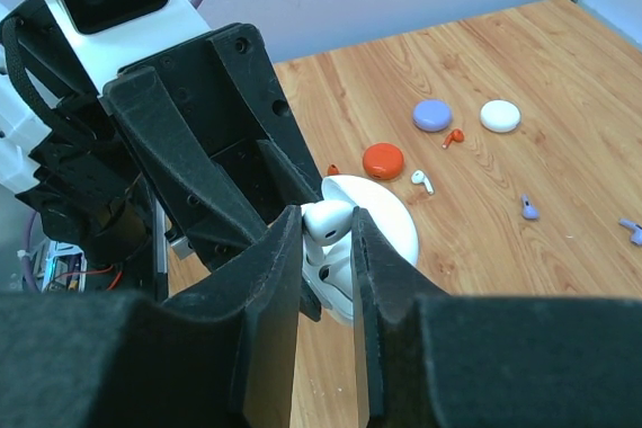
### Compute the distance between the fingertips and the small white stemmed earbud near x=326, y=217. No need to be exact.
1 centimetre

